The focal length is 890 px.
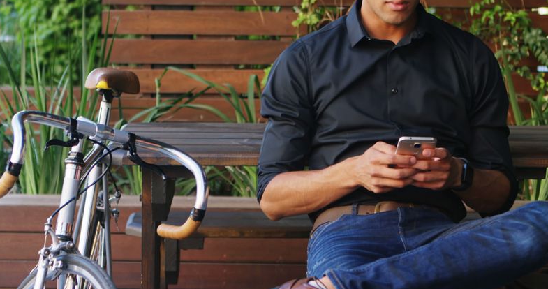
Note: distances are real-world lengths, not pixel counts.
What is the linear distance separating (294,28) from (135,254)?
213 centimetres

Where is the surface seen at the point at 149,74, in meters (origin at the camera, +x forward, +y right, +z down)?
(5.40, -0.75, -0.42)

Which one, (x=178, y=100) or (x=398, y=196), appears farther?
(x=178, y=100)

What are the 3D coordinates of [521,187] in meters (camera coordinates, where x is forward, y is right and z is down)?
(4.39, 1.23, 0.21)

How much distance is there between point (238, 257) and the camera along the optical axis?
3.69 meters

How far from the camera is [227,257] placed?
3.69 m

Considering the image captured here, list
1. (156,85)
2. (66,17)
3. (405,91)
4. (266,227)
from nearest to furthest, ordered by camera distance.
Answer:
(405,91) < (266,227) < (156,85) < (66,17)

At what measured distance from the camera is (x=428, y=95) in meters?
2.61

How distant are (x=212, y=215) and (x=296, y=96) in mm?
1032

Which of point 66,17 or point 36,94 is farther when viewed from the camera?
point 66,17

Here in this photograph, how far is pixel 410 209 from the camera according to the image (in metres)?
2.51

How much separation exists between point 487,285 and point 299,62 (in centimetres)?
85

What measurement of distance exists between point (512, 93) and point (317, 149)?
200cm

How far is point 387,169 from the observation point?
2307mm

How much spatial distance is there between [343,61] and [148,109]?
197cm

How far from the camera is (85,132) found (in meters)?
2.18

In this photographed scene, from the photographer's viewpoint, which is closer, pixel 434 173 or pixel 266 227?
pixel 434 173

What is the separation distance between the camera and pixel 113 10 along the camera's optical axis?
18.3 feet

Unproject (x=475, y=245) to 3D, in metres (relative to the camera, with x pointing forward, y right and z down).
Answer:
(2.23, 0.51, 0.25)

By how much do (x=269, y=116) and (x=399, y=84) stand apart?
1.30 ft

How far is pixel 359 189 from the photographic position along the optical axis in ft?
8.30

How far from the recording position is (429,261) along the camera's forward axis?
7.24 feet

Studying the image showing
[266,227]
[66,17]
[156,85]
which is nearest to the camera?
[266,227]
